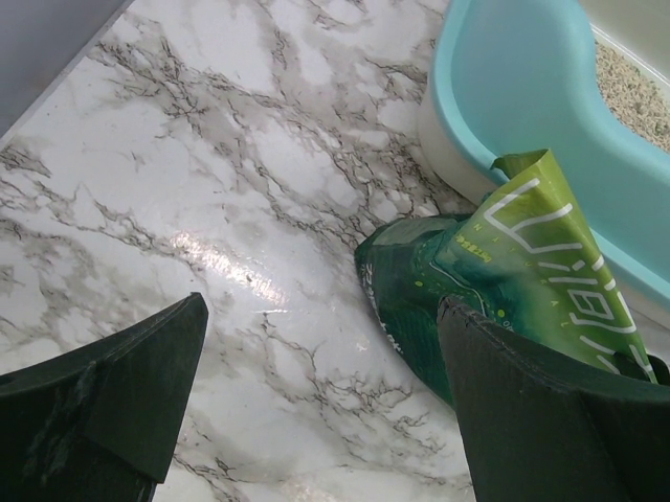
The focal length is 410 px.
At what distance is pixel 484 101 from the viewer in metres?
0.29

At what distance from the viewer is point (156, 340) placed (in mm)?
110

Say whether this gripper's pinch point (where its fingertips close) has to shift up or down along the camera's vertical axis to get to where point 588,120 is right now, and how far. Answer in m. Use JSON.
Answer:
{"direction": "up", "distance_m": 0.103}

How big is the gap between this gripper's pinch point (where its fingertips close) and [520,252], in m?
0.13

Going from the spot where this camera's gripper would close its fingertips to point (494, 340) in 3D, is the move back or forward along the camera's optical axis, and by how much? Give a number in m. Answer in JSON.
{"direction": "back", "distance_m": 0.047}

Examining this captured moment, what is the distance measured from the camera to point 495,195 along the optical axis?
0.20 m

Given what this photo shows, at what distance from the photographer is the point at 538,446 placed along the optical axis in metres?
0.08

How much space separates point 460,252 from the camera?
22.8 centimetres

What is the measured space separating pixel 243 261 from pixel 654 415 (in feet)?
1.07

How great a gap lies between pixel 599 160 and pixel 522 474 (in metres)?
0.25

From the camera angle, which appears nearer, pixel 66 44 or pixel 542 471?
pixel 542 471

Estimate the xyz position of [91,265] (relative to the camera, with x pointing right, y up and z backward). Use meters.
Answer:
(-0.196, -0.007, -0.324)

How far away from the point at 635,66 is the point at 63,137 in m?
0.61

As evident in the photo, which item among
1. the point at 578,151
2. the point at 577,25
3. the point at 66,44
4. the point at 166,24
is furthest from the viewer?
the point at 166,24

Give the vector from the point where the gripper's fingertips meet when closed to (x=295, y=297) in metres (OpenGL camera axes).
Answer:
(-0.030, -0.017, -0.207)

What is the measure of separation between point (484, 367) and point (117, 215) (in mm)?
322

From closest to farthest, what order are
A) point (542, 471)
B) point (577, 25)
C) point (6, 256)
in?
point (542, 471)
point (577, 25)
point (6, 256)

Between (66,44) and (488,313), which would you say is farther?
(66,44)

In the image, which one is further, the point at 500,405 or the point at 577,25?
the point at 577,25

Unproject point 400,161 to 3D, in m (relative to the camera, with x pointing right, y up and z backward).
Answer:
(0.061, 0.092, -0.399)

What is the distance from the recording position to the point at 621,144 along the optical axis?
0.844 feet

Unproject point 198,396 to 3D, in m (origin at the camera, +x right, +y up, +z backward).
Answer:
(-0.112, -0.113, -0.326)

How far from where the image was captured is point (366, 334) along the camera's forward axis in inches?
14.36

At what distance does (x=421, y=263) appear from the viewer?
246mm

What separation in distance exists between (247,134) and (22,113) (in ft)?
0.59

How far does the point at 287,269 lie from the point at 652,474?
31.7 cm

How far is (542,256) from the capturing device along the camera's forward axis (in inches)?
8.57
